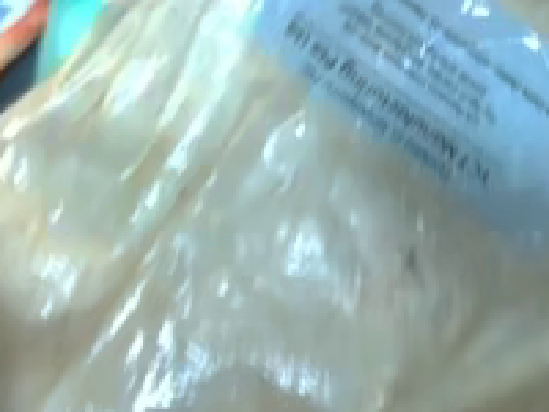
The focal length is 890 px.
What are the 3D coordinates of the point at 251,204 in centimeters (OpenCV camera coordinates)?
(-0.4, 0.0, 17.9)

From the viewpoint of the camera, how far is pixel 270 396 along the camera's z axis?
0.608 feet

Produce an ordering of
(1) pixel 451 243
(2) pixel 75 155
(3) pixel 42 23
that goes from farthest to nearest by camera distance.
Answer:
(3) pixel 42 23 → (2) pixel 75 155 → (1) pixel 451 243

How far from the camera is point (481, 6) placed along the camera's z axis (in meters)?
0.16

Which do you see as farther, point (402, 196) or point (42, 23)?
point (42, 23)

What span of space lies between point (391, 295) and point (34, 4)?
0.345ft

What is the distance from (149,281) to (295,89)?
5.2 cm

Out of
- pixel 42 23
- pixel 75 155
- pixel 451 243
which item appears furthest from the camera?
pixel 42 23

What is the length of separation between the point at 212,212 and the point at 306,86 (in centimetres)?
3.3

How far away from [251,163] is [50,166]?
1.82 inches

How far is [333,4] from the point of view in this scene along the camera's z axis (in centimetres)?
16.5

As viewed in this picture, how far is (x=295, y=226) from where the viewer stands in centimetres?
17.7

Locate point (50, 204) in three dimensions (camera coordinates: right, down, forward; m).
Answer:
(-0.047, 0.000, 0.199)

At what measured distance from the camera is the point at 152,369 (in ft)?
0.63

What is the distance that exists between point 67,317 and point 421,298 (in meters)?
0.08

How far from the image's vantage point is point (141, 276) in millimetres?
191

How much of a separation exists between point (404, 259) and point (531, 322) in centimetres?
2.7

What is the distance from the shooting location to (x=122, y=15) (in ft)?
0.64

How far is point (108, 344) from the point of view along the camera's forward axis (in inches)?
7.73

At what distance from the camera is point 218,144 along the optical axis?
7.09 inches

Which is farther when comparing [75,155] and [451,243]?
[75,155]

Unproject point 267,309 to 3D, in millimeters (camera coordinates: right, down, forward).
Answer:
(-1, 21, 182)
